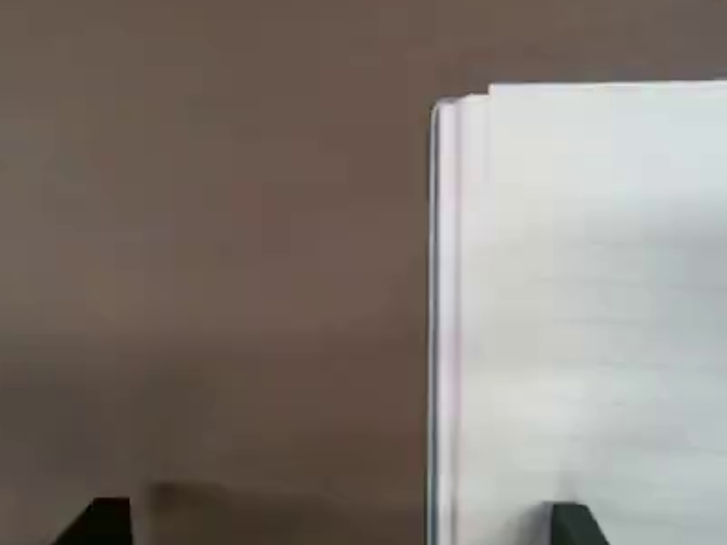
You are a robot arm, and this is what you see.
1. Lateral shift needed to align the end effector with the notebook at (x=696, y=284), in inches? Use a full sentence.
The arm's lateral step to align the jaws with the notebook at (x=696, y=284) is 3 inches to the right.
